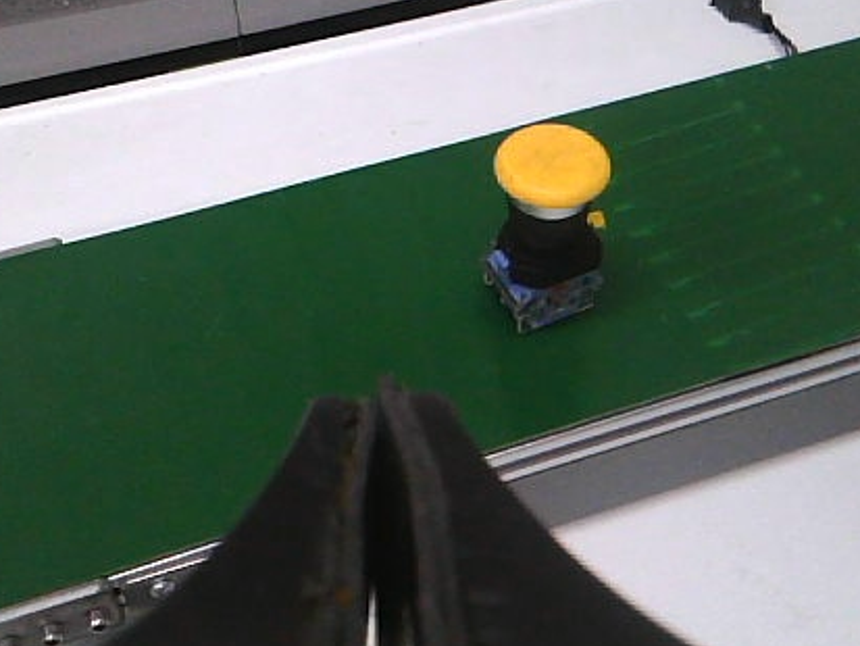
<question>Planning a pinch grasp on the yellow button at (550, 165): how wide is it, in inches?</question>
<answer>1.4 in.</answer>
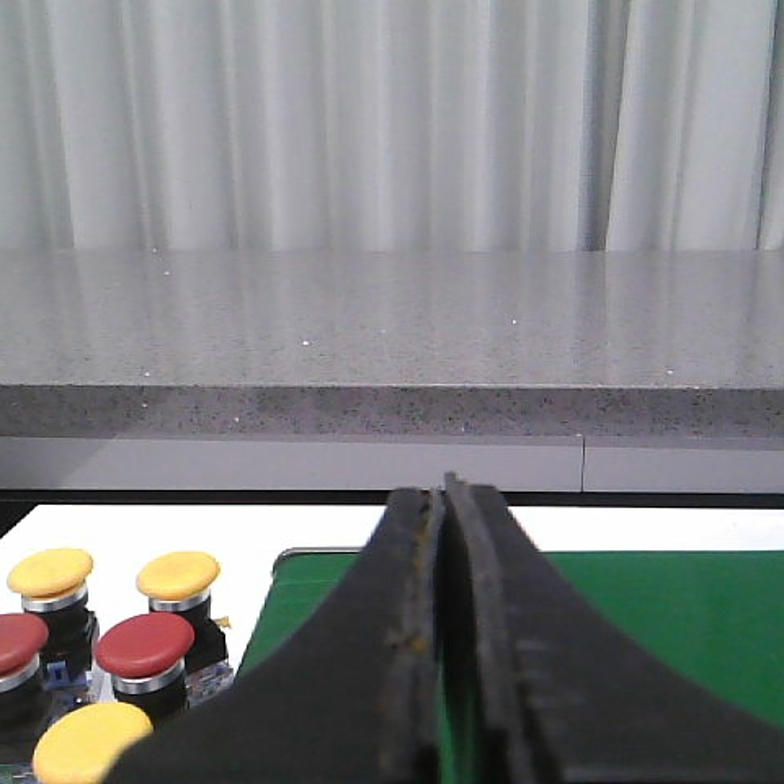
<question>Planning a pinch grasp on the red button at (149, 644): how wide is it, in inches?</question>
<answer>1.5 in.</answer>
